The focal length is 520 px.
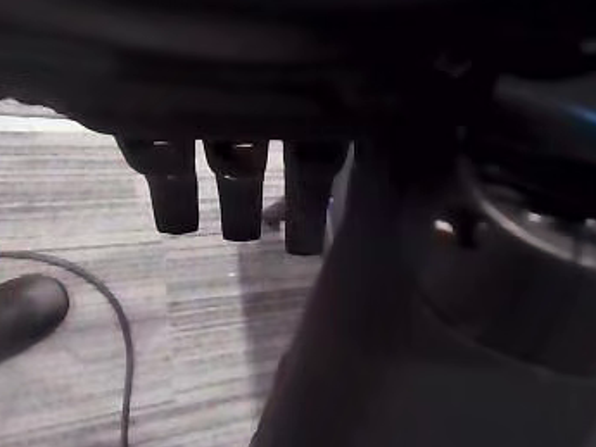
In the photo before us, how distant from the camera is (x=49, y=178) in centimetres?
61.4

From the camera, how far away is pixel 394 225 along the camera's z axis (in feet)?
0.222

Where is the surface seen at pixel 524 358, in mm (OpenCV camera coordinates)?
(28, 17, 64)

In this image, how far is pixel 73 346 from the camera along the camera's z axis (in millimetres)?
601

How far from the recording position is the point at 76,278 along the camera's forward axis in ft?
2.006

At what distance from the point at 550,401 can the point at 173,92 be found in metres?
0.062

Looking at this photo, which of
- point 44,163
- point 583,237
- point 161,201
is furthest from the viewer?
point 44,163

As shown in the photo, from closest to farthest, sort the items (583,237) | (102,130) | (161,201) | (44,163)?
(583,237)
(102,130)
(161,201)
(44,163)

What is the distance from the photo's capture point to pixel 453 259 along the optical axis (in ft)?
0.203

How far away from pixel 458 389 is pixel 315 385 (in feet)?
0.077

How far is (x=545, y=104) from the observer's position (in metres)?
0.057

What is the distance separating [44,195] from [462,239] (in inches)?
24.92

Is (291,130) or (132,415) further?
(132,415)

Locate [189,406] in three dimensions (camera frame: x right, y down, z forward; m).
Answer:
(-0.132, 0.225, 0.640)

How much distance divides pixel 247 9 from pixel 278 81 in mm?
11

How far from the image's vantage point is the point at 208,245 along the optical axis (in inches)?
26.54

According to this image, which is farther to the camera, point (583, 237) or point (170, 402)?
point (170, 402)

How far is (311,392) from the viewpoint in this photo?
84 mm

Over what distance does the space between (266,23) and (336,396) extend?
2.14 inches

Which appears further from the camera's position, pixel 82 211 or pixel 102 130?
pixel 82 211

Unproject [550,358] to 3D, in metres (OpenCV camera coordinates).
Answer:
(0.031, 0.016, 0.063)

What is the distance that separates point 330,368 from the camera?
8.0 centimetres
